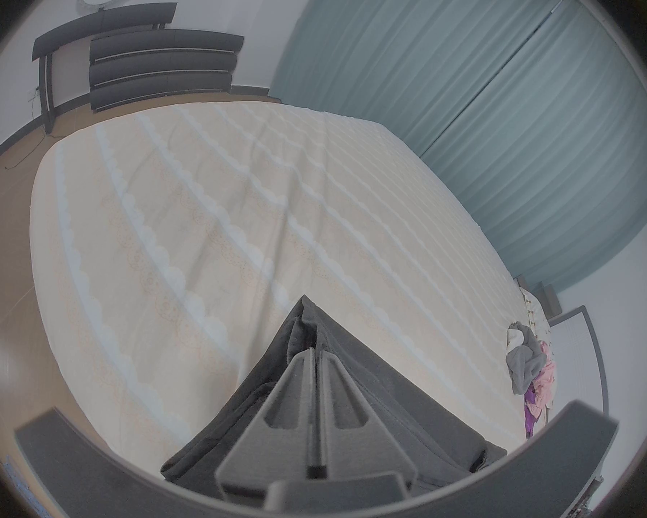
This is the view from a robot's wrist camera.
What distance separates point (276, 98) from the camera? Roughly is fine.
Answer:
Maybe 63 in.
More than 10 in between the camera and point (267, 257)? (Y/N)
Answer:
N
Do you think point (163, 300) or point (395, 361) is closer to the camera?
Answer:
The closer one is point (163, 300).
